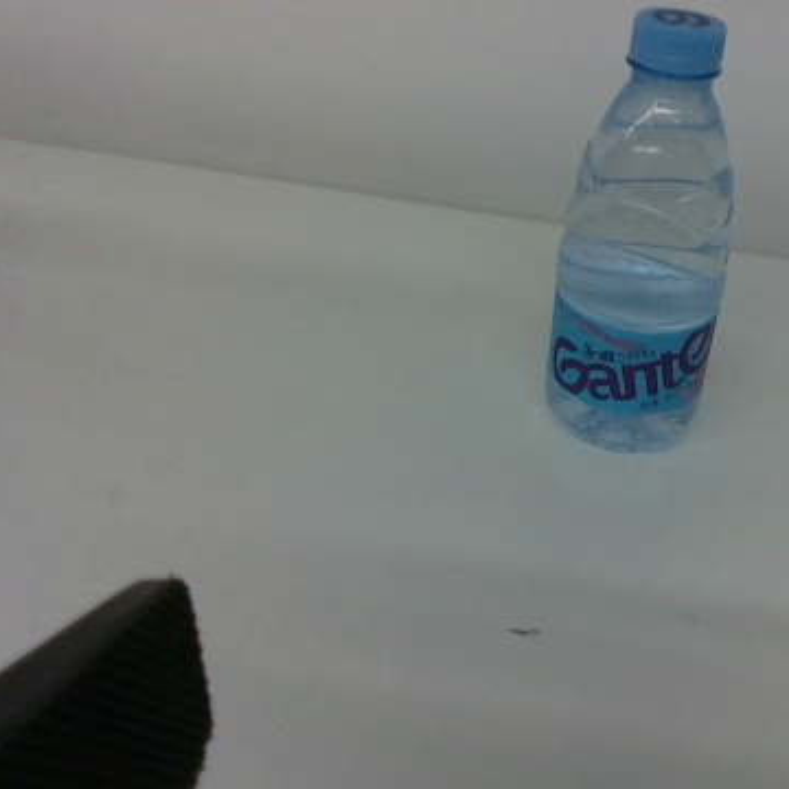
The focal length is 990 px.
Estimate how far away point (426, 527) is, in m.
0.351
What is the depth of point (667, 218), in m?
0.336
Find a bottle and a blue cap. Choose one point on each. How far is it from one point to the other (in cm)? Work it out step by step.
Bottle: at (643, 255), depth: about 34.2 cm
Blue cap: at (676, 36), depth: about 30.2 cm
Offset in the image plane: about 6.1 cm
Depth offset = 34.2 - 30.2 = 4.0 cm
Distance = sqrt(offset in the image plane^2 + depth offset^2) = sqrt(6.1^2 + 4.0^2) = 7.3 cm
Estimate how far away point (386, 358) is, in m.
0.439
